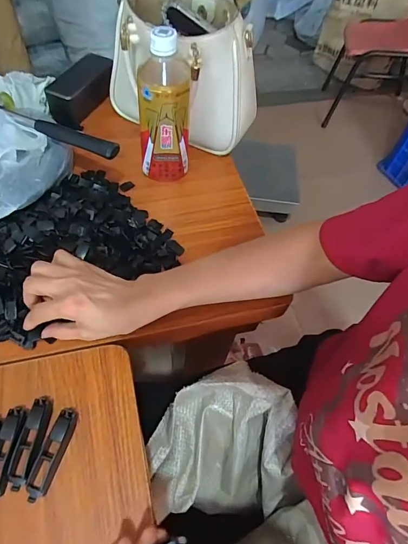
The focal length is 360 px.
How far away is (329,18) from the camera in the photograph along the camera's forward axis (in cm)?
156.0

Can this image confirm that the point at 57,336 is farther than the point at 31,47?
No

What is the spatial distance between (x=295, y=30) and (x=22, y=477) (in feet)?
6.97

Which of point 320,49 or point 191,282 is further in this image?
point 320,49

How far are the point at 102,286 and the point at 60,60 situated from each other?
1.58 meters

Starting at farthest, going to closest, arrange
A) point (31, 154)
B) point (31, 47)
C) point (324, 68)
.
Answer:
1. point (324, 68)
2. point (31, 47)
3. point (31, 154)

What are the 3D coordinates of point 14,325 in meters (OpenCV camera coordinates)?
(-0.201, 0.057, 0.365)

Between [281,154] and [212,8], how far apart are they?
0.87m

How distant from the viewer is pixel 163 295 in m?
0.36

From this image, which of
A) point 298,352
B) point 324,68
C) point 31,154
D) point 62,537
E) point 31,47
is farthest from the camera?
point 324,68

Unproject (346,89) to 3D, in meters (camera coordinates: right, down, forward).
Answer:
(0.587, -0.763, 1.559)

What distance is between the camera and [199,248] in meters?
0.46

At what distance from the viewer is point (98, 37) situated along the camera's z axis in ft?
4.34

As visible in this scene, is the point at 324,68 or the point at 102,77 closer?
the point at 102,77

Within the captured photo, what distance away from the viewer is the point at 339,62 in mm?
1648

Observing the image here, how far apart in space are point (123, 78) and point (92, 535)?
1.823 ft

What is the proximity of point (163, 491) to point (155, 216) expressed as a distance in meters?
0.34

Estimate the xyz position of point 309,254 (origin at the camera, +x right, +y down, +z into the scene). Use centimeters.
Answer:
(10.4, -1.7, 36.9)

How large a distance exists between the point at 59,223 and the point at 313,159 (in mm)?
1270

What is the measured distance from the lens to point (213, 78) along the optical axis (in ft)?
1.50

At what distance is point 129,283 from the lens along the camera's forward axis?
36.7 cm

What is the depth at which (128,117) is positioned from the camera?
1.919 ft

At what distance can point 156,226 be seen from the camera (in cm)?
47.4
